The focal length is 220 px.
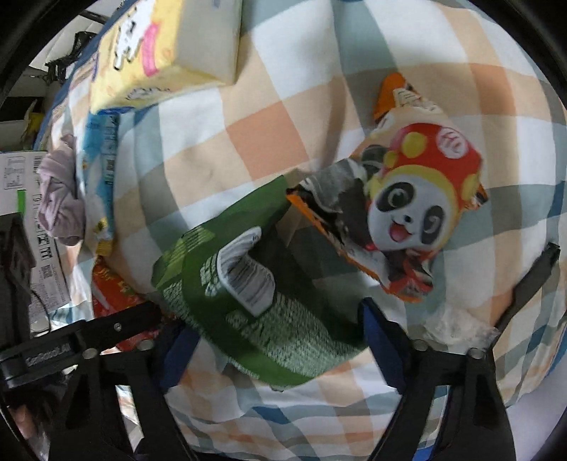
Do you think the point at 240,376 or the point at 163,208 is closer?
the point at 163,208

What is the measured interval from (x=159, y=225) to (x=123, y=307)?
90 mm

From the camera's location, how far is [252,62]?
0.090 m

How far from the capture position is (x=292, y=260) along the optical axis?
0.121m

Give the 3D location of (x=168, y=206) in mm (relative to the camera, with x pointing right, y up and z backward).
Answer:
(-78, 24, -136)

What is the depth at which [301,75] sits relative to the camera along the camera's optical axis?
3.54 inches

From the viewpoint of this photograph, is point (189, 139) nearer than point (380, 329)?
No

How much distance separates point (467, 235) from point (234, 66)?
174 mm

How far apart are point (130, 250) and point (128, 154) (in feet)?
0.272

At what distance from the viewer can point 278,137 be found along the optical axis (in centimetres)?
10.8

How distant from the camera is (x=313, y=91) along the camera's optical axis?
93 millimetres

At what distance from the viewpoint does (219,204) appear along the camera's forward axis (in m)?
0.127

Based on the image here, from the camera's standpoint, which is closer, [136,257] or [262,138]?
[262,138]

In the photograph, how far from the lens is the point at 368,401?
5.77 inches

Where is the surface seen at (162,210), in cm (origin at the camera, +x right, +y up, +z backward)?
(-8.4, 2.2, -13.8)

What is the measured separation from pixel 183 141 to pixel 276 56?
0.078 m

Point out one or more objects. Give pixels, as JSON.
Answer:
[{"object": "white cardboard box", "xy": [32, 213]}, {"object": "green snack bag", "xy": [240, 284]}, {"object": "tissue pack", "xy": [166, 53]}, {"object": "lilac cloth", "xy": [60, 198]}, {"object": "orange panda-print bag", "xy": [408, 213]}]

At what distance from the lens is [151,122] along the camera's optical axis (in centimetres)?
12.4
